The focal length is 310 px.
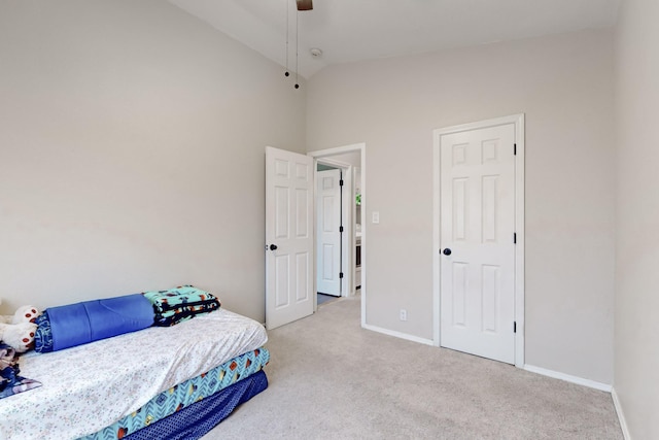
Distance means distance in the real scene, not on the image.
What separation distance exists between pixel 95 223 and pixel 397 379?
2446 mm

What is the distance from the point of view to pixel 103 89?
2.20m

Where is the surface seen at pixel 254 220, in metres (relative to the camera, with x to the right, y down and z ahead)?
(-0.79, 0.00, 3.27)

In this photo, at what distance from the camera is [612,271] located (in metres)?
2.16

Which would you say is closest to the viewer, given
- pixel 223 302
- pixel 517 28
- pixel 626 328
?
pixel 626 328

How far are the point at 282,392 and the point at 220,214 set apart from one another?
5.40 ft

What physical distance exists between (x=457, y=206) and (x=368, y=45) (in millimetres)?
1768

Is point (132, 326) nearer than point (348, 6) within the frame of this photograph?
Yes

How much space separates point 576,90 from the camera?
2.28 meters

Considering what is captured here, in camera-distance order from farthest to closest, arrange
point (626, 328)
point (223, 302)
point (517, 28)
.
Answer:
1. point (223, 302)
2. point (517, 28)
3. point (626, 328)

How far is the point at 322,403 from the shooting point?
2.02 metres

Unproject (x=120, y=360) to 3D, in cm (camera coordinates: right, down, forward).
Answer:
(-108, 72, 160)

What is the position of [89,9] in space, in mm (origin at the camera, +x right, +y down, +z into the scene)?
(-1660, -1450, 2143)

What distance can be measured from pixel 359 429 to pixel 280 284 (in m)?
1.86

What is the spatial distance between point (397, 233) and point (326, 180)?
2.06 meters

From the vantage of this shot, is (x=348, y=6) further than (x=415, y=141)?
No

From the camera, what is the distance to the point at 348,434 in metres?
1.74

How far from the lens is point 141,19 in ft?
7.89

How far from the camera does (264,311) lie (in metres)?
3.37

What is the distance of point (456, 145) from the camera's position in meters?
2.78

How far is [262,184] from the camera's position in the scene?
3322mm

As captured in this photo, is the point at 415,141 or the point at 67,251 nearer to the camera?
the point at 67,251

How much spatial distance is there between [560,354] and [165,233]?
10.6ft
